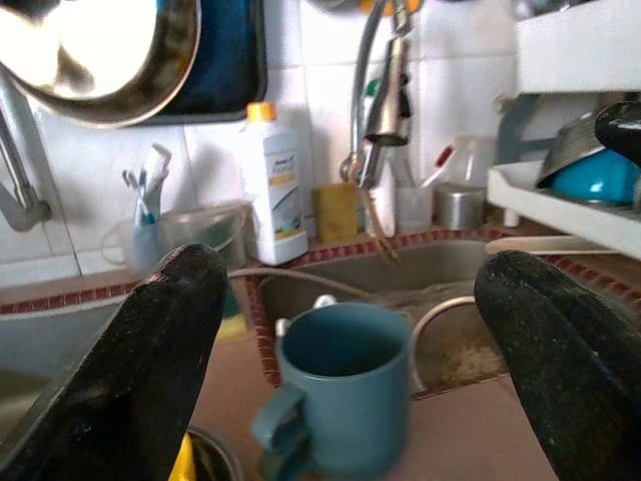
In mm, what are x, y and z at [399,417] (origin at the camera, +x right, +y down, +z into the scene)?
(45, 109, 242)

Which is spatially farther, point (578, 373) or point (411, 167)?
point (411, 167)

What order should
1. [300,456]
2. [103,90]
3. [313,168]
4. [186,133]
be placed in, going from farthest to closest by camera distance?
1. [313,168]
2. [186,133]
3. [103,90]
4. [300,456]

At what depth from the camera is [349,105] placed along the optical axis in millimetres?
643

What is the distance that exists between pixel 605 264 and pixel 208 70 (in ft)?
1.850

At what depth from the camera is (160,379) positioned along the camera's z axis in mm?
66

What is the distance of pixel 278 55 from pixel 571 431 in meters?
0.613

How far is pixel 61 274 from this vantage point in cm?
60.3

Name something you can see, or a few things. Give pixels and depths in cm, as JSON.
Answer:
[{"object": "tiled counter", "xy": [471, 452], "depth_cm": 26.7}, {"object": "blue mug", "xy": [336, 396], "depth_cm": 21.8}]

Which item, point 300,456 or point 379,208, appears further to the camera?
point 379,208

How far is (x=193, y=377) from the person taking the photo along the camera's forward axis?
0.081 metres

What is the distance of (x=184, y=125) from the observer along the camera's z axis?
58.7 centimetres

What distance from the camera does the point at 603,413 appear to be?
6.1cm

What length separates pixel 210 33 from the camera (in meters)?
0.509

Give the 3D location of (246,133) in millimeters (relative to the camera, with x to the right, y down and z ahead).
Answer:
(-102, -136, 538)

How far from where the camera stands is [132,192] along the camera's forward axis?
0.593 metres

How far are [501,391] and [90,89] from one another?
1.758ft

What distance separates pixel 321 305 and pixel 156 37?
1.236ft
